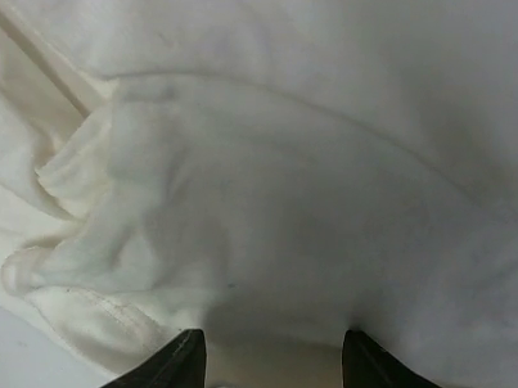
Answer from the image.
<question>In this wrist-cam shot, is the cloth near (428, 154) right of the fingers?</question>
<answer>yep</answer>
